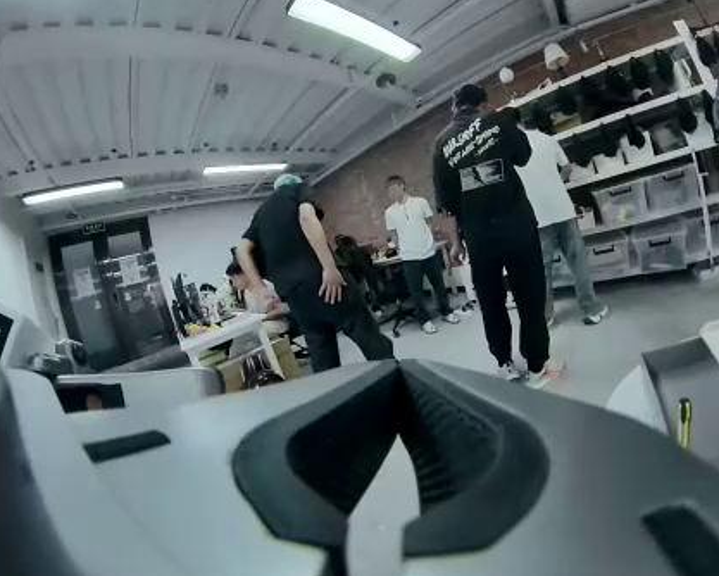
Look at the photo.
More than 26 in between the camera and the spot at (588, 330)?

yes

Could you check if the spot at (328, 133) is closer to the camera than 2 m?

no

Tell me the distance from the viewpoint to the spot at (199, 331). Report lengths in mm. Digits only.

1886

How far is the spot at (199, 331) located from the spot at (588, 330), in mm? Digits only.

2823

